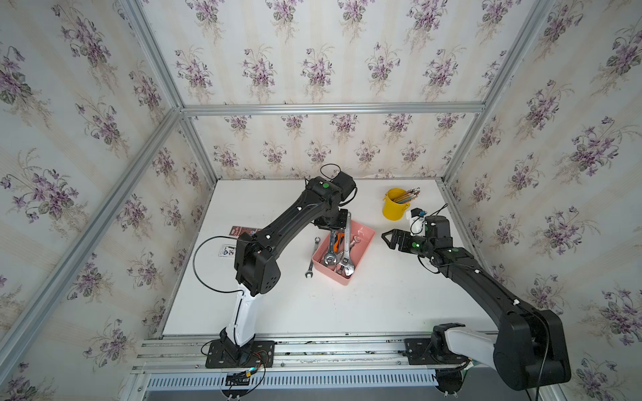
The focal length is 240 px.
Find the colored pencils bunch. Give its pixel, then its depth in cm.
(409, 195), 96.3 cm
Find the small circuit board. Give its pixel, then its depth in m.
(240, 378), 0.722 m
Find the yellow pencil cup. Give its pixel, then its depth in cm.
(391, 209), 100.4 cm
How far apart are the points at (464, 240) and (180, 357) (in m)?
1.122
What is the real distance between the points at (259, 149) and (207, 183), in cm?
32.8
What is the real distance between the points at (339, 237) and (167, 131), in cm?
73.1
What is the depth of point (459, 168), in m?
1.178
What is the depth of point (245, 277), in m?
0.554
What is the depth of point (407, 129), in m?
1.073
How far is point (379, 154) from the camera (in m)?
1.170
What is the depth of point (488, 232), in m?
0.990
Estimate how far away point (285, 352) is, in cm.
76.0
